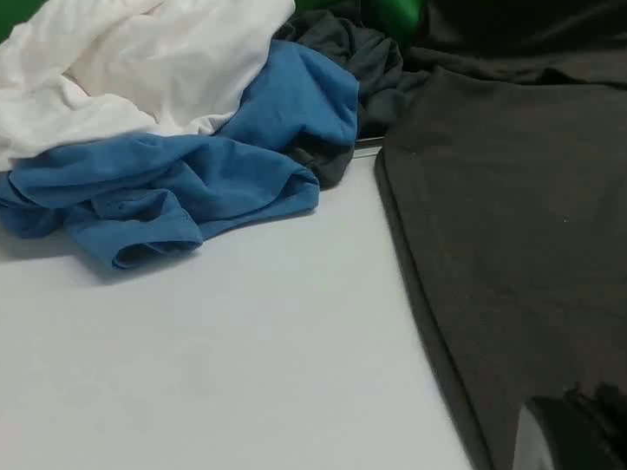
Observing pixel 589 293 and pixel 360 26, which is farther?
pixel 360 26

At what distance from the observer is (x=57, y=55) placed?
509 mm

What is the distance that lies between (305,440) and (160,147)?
8.32 inches

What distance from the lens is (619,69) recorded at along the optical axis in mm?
619

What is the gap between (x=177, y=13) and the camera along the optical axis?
517 millimetres

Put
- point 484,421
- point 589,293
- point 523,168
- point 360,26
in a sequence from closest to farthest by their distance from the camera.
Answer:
point 484,421
point 589,293
point 523,168
point 360,26

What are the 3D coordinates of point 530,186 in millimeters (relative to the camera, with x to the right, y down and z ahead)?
(133, -30, 486)

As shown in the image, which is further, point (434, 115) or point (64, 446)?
point (434, 115)

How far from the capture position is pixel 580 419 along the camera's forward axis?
106mm

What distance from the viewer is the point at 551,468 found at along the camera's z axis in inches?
3.90

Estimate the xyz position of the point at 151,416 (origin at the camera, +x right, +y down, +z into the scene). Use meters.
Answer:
(-0.071, 0.080, 0.340)

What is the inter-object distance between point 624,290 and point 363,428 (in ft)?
0.514

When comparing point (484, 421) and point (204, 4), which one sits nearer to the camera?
point (484, 421)

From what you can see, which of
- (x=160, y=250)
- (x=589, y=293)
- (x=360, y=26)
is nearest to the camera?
(x=589, y=293)

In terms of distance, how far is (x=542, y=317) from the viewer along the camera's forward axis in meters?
0.378

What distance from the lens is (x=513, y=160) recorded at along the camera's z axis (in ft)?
1.686

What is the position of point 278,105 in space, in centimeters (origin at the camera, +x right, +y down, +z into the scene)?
(-2.3, -8.4, 51.0)

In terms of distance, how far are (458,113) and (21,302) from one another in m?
0.326

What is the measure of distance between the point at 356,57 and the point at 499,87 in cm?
11.1

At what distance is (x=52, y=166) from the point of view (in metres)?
0.457

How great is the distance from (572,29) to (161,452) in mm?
493

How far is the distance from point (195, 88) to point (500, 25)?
268 millimetres

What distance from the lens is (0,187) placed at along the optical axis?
0.469 metres
